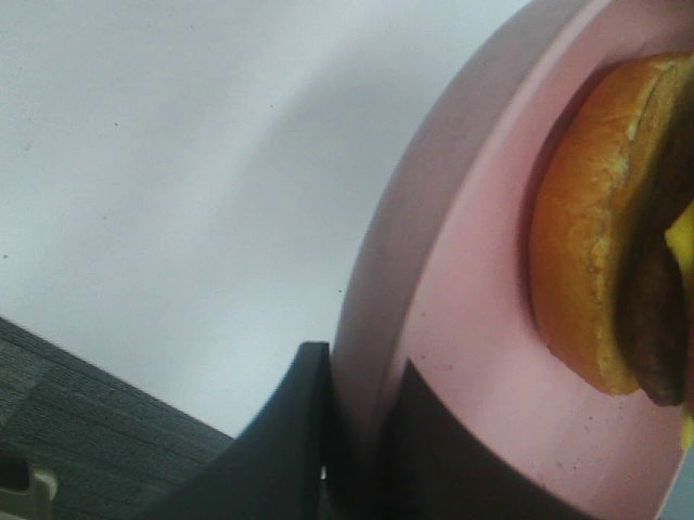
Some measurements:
Identify the one closer to the camera: point x=611, y=304 or point x=346, y=22.

Point x=611, y=304, it seems.

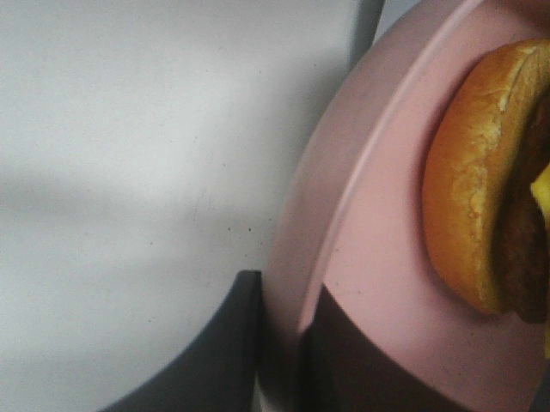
Identify the one closer to the camera: point x=275, y=27 or point x=67, y=249.

Point x=67, y=249, it seems.

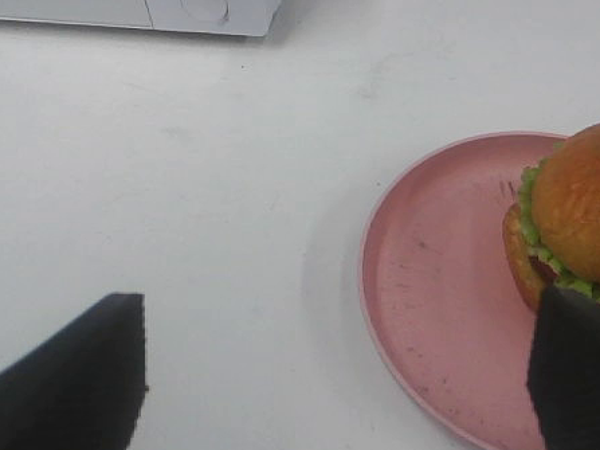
Identify the one closer to the camera: the pink plate at x=447, y=284 or point x=112, y=2.

The pink plate at x=447, y=284, it seems.

